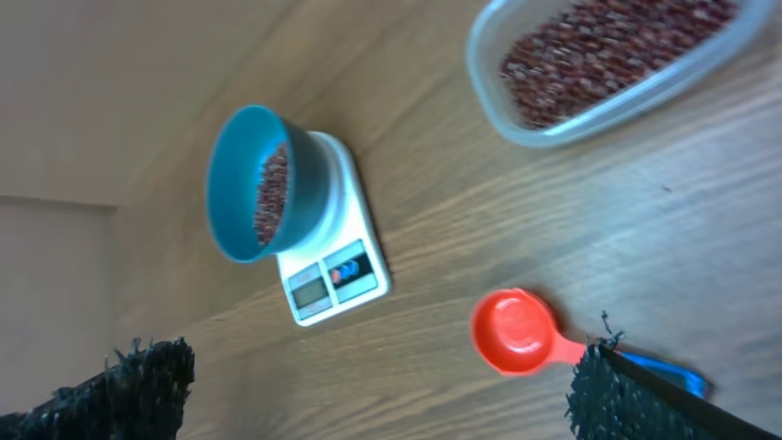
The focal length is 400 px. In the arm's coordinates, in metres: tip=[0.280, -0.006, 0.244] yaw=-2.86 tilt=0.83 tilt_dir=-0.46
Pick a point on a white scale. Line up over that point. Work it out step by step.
White scale: pixel (332, 268)
Spot straight below the gripper: (603, 291)
Gap right in the picture ~ -0.268 m
Gap up in the picture ~ 0.009 m
Picture right, in the arm's axes = (cos(yaw), sin(yaw)) = (cos(-2.86), sin(-2.86)) = (-0.961, -0.278)
Picture up, in the arm's axes = (-sin(yaw), cos(yaw)) = (0.278, -0.961)
Move = gap right * picture right + gap up * picture up = -0.268 * (-0.961, -0.278) + 0.009 * (0.278, -0.961) = (0.260, 0.066) m
Goal = tip + move = (0.280, -0.006) + (0.260, 0.066) = (0.540, 0.060) m
Distance to move = sqrt(0.260**2 + 0.066**2) = 0.268 m
Lined up to begin with (within 0.02 m)? 0.268 >= 0.02, so no
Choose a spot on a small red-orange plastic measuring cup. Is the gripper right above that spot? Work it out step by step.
Small red-orange plastic measuring cup: pixel (519, 342)
Spot straight below the gripper: (603, 291)
Gap right in the picture ~ -0.057 m
Gap up in the picture ~ -0.043 m
Picture right, in the arm's axes = (cos(yaw), sin(yaw)) = (cos(-2.86), sin(-2.86)) = (-0.961, -0.278)
Picture up, in the arm's axes = (-sin(yaw), cos(yaw)) = (0.278, -0.961)
Move = gap right * picture right + gap up * picture up = -0.057 * (-0.961, -0.278) + (-0.043) * (0.278, -0.961) = (0.043, 0.057) m
Goal = tip + move = (0.280, -0.006) + (0.043, 0.057) = (0.323, 0.051) m
Distance to move = sqrt(0.043**2 + 0.057**2) = 0.071 m
Lined up (within 0.02 m)? 0.071 >= 0.02, so no
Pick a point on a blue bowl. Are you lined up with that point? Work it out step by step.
Blue bowl: pixel (257, 130)
Spot straight below the gripper: (603, 291)
Gap right in the picture ~ -0.337 m
Gap up in the picture ~ 0.166 m
Picture right, in the arm's axes = (cos(yaw), sin(yaw)) = (cos(-2.86), sin(-2.86)) = (-0.961, -0.278)
Picture up, in the arm's axes = (-sin(yaw), cos(yaw)) = (0.278, -0.961)
Move = gap right * picture right + gap up * picture up = -0.337 * (-0.961, -0.278) + 0.166 * (0.278, -0.961) = (0.370, -0.066) m
Goal = tip + move = (0.280, -0.006) + (0.370, -0.066) = (0.650, -0.072) m
Distance to move = sqrt(0.370**2 + (-0.066)**2) = 0.376 m
Lined up (within 0.02 m)? 0.376 >= 0.02, so no
